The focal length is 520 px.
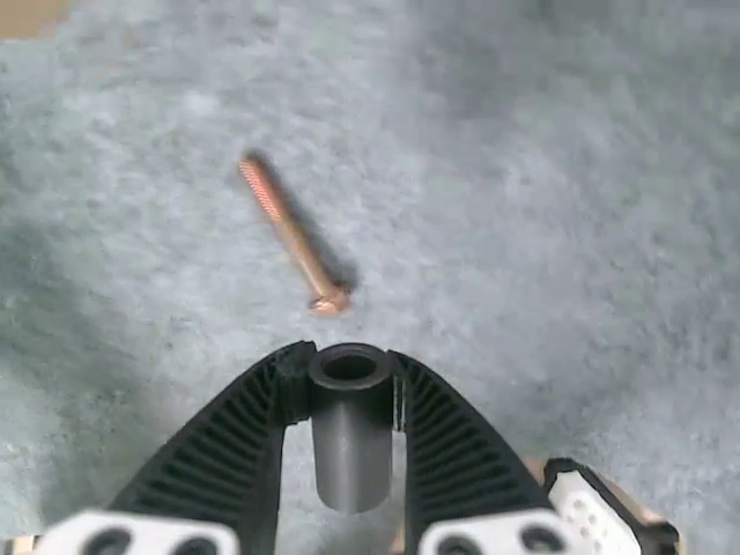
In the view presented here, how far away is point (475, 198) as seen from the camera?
21.6 centimetres

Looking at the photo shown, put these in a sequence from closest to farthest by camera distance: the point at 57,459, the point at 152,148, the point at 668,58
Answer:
the point at 668,58 → the point at 152,148 → the point at 57,459

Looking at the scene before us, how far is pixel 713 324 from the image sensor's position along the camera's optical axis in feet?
0.751

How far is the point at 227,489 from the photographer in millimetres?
85

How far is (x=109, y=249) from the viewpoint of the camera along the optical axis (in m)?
0.232

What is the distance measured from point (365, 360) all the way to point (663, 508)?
22.2 cm

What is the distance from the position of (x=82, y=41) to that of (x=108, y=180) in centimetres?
5.4

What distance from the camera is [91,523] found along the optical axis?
0.073m

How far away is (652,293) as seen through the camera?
0.740 ft

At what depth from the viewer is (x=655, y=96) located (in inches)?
7.82

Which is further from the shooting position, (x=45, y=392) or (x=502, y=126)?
(x=45, y=392)

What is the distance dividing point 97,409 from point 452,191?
204 mm

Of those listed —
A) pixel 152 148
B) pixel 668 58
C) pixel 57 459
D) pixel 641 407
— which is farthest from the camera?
pixel 57 459

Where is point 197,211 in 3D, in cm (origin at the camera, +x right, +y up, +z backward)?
(-7.9, 2.9, -22.4)

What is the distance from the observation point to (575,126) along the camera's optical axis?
0.204 metres

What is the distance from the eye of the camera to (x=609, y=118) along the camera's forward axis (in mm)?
202

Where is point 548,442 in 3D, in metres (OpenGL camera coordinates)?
(0.081, -0.080, -0.254)

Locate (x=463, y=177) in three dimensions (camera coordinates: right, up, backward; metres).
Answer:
(0.033, 0.041, -0.213)

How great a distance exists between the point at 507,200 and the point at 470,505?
0.154 meters

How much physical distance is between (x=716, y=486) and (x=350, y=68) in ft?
0.857

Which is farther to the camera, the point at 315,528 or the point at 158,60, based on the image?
the point at 315,528

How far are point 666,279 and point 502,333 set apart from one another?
0.072 m

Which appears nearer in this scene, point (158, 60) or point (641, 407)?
point (158, 60)
